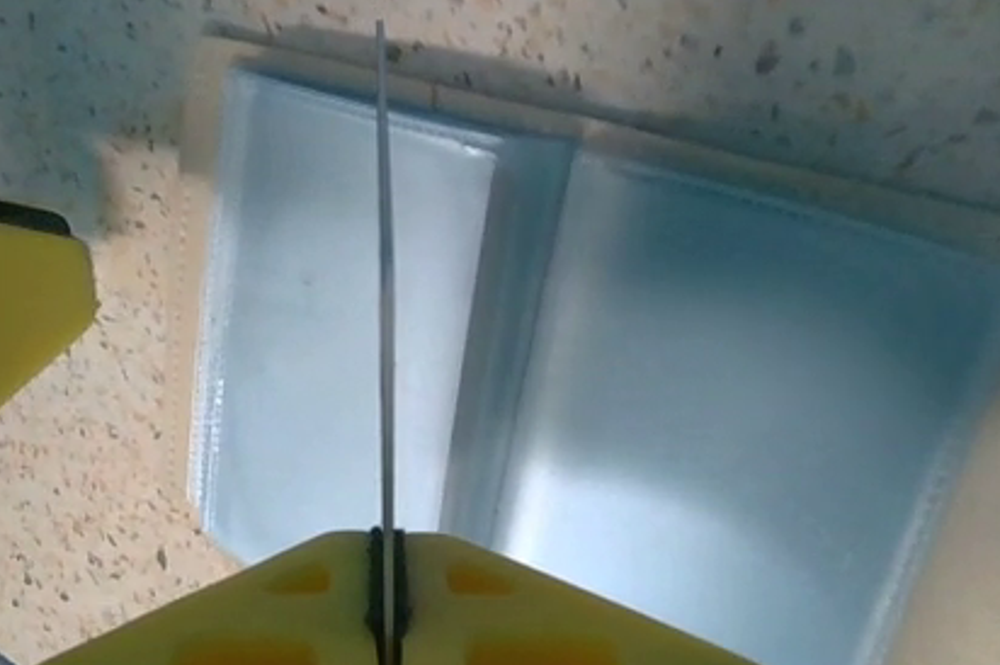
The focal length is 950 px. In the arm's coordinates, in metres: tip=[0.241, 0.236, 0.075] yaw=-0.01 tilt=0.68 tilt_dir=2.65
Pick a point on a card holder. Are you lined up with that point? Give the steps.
Card holder: pixel (690, 440)
Going straight down, the gripper lands at: (644, 395)
Gap right in the image ≈ 0.007 m
Gap up in the image ≈ -0.006 m
Image right, in the arm's axes = (cos(yaw), sin(yaw)) = (cos(-0.01), sin(-0.01)) = (1.000, -0.010)
Image up, in the arm's axes = (-sin(yaw), cos(yaw)) = (0.010, 1.000)
Move = gap right × image right + gap up × image up = 0.007 × (1.000, -0.010) + (-0.006) × (0.010, 1.000) = (0.007, -0.006) m
Goal = tip + move = (0.241, 0.236) + (0.007, -0.006) = (0.248, 0.230) m
Length of the move = √(0.007² + (-0.006)²) = 0.009 m
Lined up (within 0.02 m)? 0.009 < 0.02, so yes
